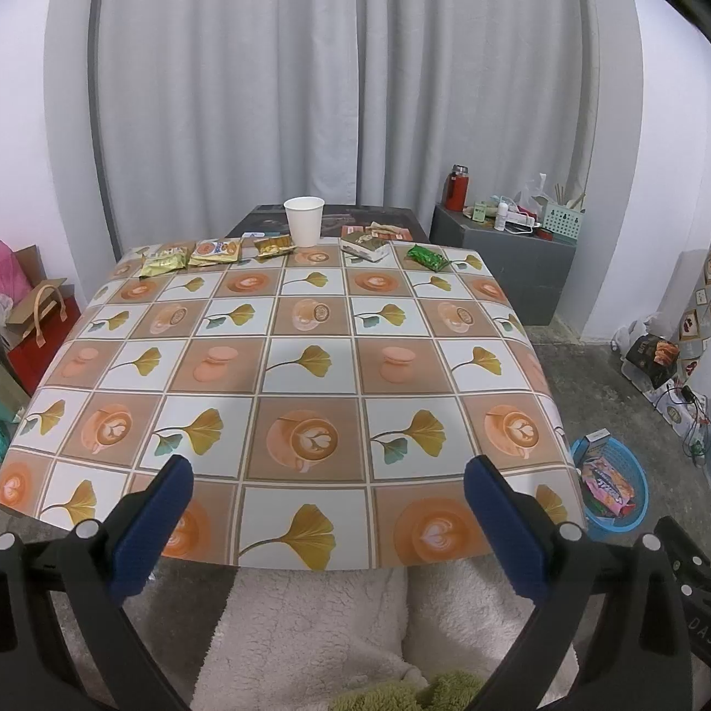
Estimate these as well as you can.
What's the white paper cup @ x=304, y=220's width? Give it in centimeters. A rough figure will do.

around 6 cm

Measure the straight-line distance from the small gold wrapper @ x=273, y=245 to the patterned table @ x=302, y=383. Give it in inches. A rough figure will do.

around 14 in

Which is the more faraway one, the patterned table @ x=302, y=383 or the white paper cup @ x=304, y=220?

the white paper cup

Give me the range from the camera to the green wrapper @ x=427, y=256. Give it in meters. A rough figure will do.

around 0.55 m

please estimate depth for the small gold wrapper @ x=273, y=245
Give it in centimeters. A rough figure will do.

around 58 cm

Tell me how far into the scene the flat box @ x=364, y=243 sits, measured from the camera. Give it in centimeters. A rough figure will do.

around 56 cm

